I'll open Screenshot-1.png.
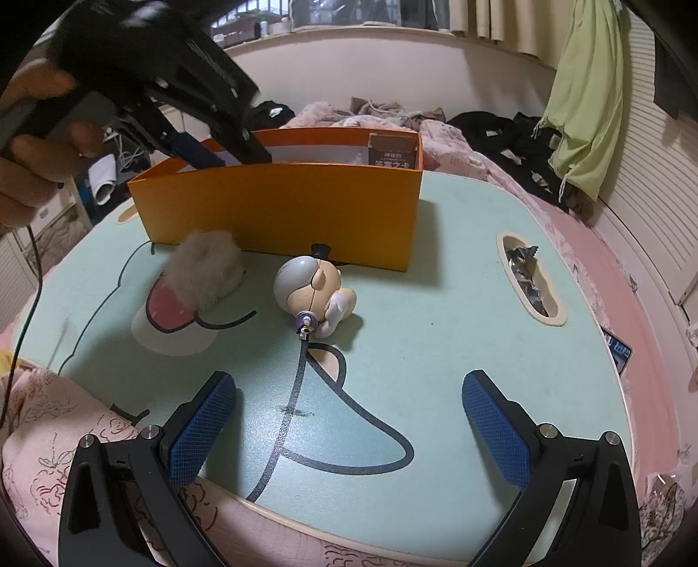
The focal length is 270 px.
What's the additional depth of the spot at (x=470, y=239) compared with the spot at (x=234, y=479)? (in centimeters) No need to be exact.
13 cm
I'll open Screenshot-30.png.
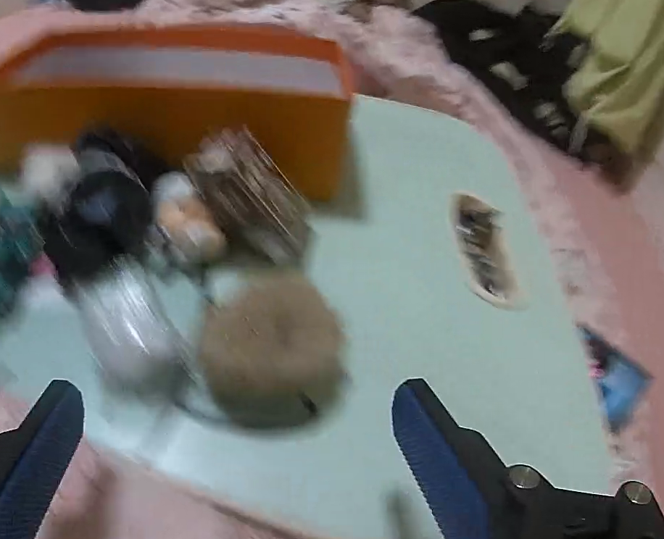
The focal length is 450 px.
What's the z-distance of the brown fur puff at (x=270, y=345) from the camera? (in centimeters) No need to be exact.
16 cm
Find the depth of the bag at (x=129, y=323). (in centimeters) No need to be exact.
15 cm
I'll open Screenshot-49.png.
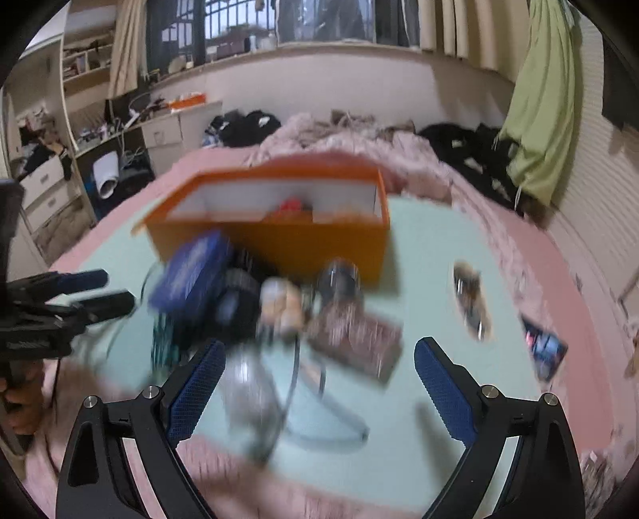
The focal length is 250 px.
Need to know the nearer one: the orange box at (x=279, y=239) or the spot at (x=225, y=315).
the spot at (x=225, y=315)
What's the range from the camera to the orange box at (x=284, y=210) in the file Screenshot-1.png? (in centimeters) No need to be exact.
18 cm
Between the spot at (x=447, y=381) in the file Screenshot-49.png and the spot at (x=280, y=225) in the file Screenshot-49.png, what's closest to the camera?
the spot at (x=447, y=381) in the file Screenshot-49.png
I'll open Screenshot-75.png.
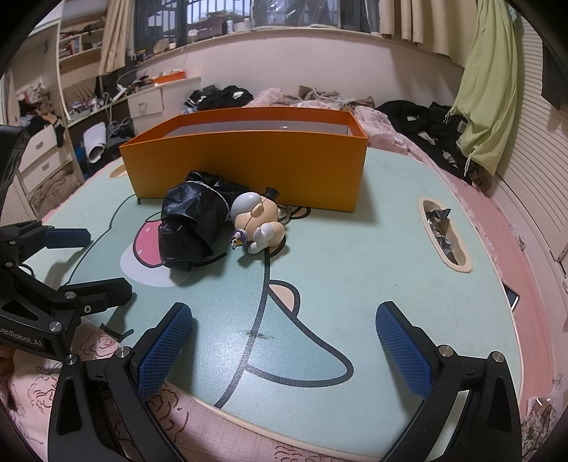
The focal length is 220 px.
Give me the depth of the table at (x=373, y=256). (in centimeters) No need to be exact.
16 cm
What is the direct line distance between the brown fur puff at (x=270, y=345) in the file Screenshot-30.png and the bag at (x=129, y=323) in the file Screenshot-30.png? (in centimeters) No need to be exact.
5 cm
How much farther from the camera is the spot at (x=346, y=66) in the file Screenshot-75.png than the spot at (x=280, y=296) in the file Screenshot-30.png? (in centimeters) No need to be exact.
81 cm
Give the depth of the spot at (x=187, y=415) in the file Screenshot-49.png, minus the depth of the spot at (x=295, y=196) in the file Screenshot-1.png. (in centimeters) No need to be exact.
-10 cm
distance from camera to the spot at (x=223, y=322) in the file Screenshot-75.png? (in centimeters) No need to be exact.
13 cm
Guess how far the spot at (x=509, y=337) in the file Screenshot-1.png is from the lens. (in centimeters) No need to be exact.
14 cm
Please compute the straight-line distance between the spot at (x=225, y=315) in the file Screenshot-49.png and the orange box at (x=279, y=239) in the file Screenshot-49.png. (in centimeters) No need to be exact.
8 cm
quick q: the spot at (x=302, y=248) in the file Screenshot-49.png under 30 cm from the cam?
yes
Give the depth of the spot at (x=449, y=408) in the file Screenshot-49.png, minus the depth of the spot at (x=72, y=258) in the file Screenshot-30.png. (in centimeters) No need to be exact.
-10 cm
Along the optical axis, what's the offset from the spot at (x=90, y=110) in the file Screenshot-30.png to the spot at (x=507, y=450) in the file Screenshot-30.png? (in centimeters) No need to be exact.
-4 cm
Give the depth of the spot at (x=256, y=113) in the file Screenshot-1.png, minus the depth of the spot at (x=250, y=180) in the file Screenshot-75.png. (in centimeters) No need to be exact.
85 cm
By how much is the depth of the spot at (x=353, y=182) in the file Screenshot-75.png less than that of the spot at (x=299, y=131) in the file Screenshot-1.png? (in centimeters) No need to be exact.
7 cm
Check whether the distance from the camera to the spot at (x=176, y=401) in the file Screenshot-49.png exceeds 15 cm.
no
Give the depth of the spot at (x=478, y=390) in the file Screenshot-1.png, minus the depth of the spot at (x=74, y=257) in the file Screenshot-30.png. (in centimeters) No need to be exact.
-7 cm
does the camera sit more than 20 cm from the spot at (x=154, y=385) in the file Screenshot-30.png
no
